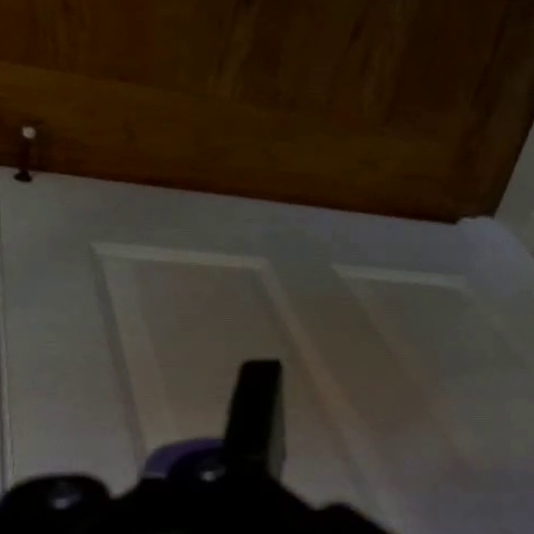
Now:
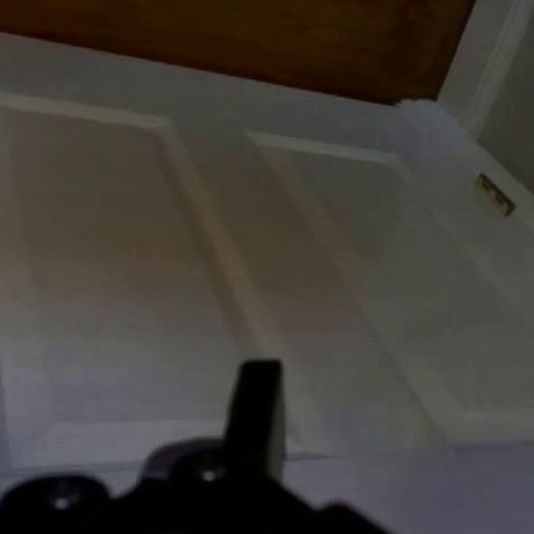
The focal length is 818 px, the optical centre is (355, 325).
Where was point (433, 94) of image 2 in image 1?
[490, 211]
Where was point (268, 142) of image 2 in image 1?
[350, 273]
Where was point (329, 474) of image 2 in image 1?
out of view
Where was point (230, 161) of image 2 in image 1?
[320, 296]
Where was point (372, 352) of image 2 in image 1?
[467, 486]
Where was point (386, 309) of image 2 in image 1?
[473, 440]
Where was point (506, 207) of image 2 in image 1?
out of view
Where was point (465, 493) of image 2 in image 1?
out of view
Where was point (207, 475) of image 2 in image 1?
on the gripper
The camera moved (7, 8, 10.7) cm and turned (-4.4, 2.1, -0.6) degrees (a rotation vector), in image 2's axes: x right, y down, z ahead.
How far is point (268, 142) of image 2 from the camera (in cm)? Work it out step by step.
Match in image 1: (350, 273)
Lens distortion: small
With the camera's turn undone = (350, 273) rotated by (4.4, -2.1, 0.6) degrees = (321, 209)
Disparity in y = 209 - 142 = 67 px
Pixels from centre = 209 - 325 = -116 px
Depth = (focal length * move down - pixels from centre * move ahead) / disparity = (818 * 8 - (-116) * 10.7) / 67 = (6544 - (-1241.2)) / 67 = 7785.2 / 67 = 116.2 cm
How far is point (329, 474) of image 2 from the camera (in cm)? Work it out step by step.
Match in image 1: out of view, so can't triangulate
Depth ~ 62.5 cm
